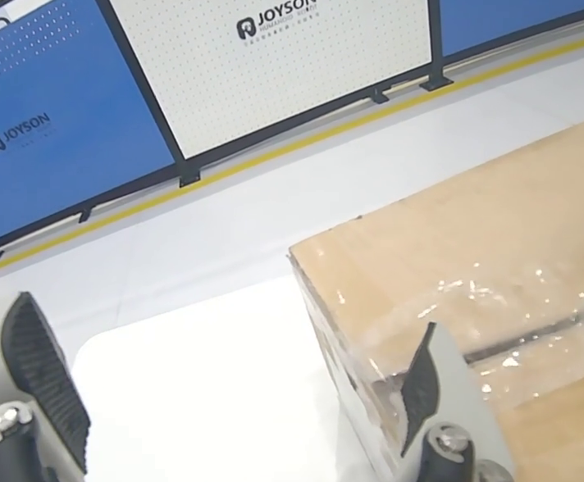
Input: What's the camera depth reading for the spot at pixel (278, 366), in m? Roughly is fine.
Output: 0.4 m
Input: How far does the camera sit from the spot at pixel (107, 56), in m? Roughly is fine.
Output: 2.0 m
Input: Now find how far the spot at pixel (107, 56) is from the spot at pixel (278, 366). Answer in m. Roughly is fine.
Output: 2.2 m
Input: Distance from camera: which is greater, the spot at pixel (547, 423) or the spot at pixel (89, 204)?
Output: the spot at pixel (89, 204)
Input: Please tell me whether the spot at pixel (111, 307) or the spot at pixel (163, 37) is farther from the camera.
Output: the spot at pixel (163, 37)
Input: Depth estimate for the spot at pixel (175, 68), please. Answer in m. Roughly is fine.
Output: 2.2 m
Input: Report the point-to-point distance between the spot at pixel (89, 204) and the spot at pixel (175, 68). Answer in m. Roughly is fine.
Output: 1.0 m
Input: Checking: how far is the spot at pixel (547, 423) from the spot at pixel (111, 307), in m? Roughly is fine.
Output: 1.8 m
